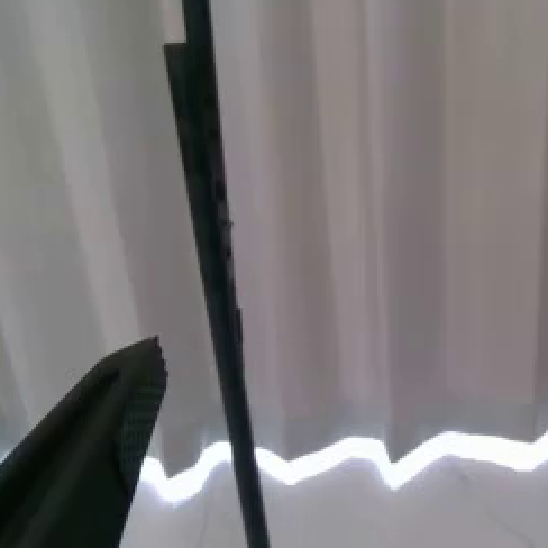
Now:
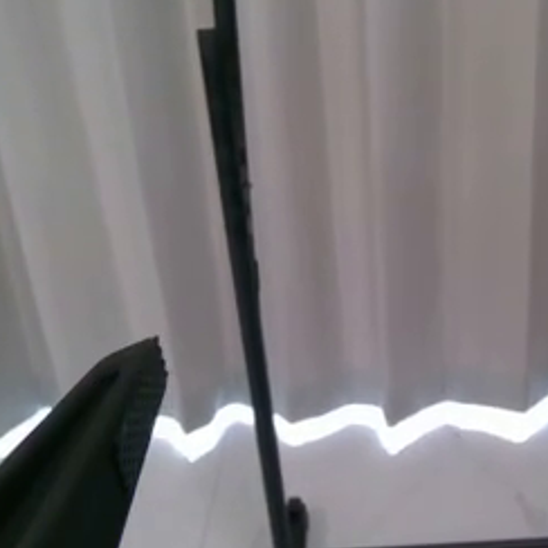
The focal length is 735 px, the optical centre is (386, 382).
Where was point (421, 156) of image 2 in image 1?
[425, 175]
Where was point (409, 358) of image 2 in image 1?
[411, 388]
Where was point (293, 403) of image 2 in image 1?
[287, 438]
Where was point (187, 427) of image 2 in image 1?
[170, 471]
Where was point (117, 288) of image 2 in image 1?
[94, 319]
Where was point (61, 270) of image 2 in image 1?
[32, 300]
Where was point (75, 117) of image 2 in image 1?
[43, 135]
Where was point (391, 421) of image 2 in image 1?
[393, 456]
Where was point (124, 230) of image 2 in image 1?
[100, 257]
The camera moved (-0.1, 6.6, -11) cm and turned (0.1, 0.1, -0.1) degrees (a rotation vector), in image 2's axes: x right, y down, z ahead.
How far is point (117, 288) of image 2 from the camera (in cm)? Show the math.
In image 1: (94, 319)
Lens distortion: small
Corrected for the turn = (94, 319) rotated by (-0.1, -0.1, 0.1) degrees = (93, 320)
Parallax in y = 320 - 288 = 32 px
Pixels from centre = 320 - 382 = -62 px
Depth = (focal length * move down - pixels from centre * move ahead) / parallax = (735 * 6.6 - (-62) * (-11)) / 32 = (4851 - 682) / 32 = 4169 / 32 = 130.3 cm
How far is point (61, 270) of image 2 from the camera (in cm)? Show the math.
In image 1: (32, 300)
Lens distortion: small
Corrected for the turn = (32, 300) rotated by (-0.1, -0.1, 0.1) degrees = (31, 301)
Parallax in y = 301 - 270 = 31 px
Pixels from centre = 301 - 382 = -81 px
Depth = (focal length * move down - pixels from centre * move ahead) / parallax = (735 * 6.6 - (-81) * (-11)) / 31 = (4851 - 891) / 31 = 3960 / 31 = 127.7 cm
